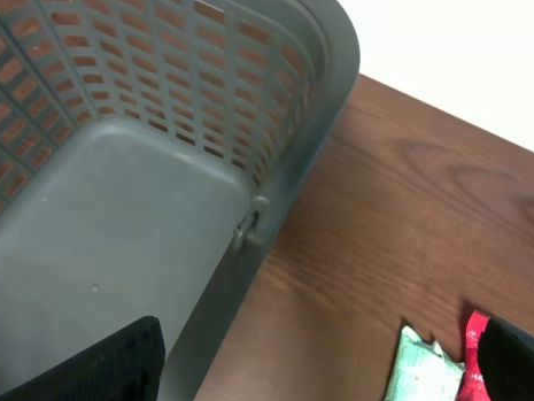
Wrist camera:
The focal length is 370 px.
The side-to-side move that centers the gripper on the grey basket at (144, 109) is 202 mm left.
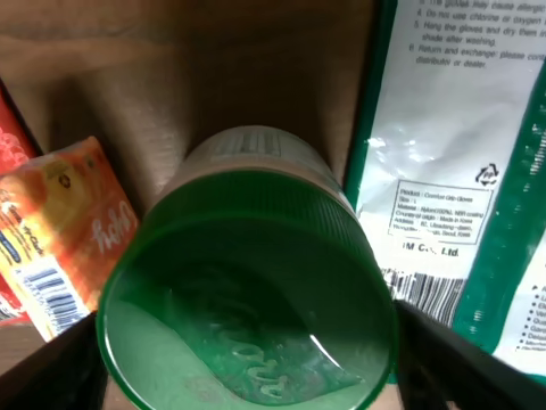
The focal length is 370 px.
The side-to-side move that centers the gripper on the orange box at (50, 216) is 58 mm left.
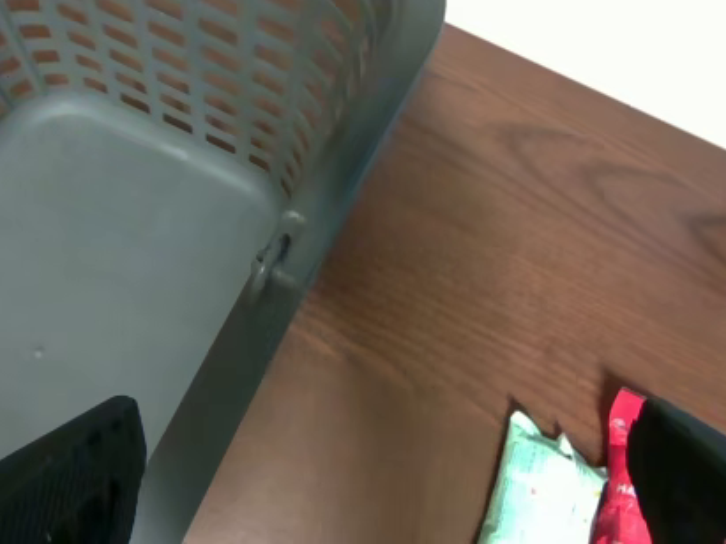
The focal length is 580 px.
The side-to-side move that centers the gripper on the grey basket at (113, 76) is 201 mm left.
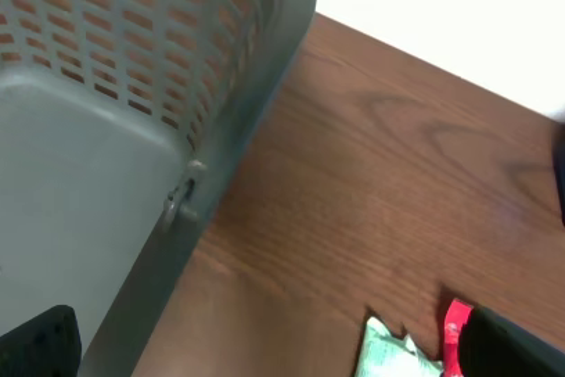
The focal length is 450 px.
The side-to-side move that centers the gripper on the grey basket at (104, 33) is 131 mm left.
